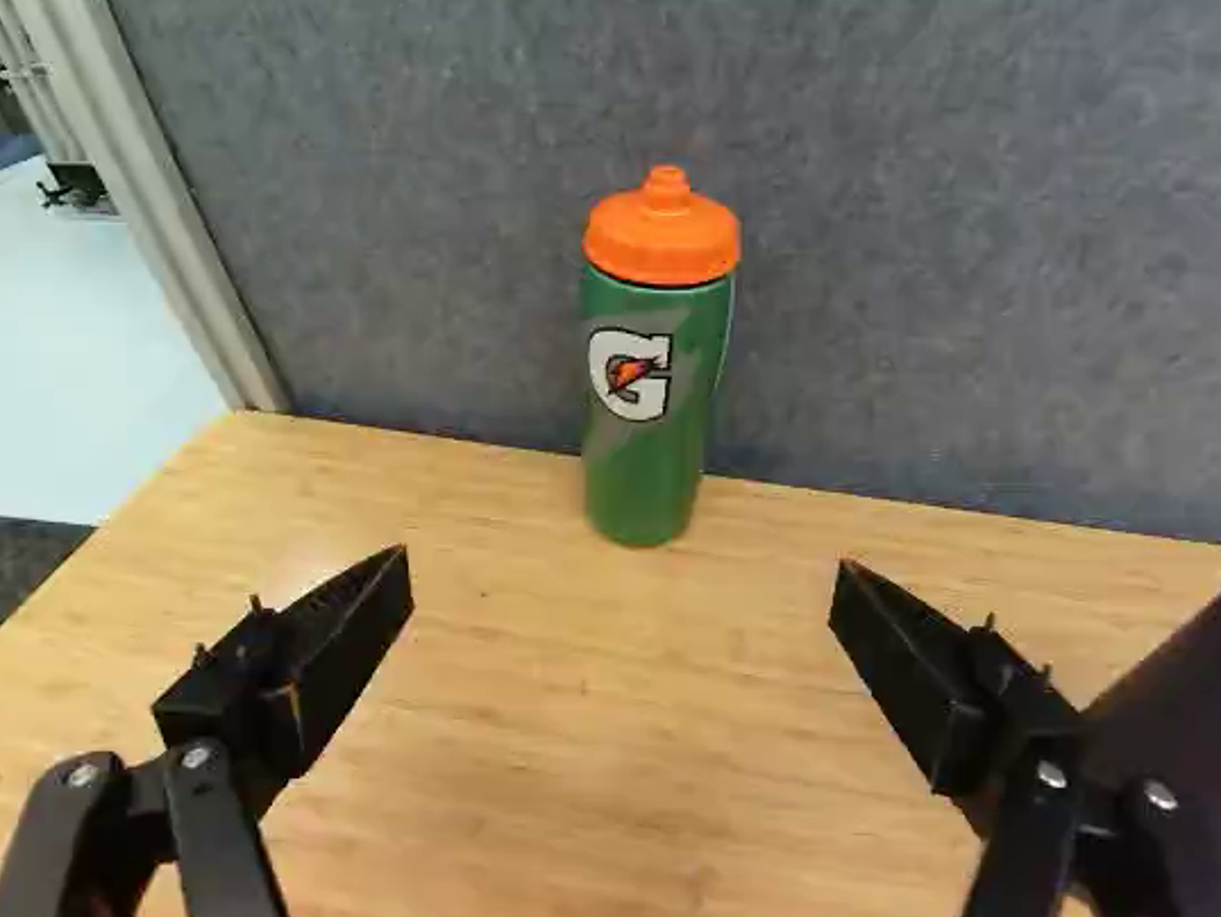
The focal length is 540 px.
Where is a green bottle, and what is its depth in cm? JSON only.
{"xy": [661, 244], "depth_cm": 22.3}
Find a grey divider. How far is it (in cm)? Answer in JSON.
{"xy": [1004, 119], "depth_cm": 25.7}
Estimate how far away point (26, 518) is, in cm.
122.4
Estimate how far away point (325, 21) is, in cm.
27.2
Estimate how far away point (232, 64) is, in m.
0.291
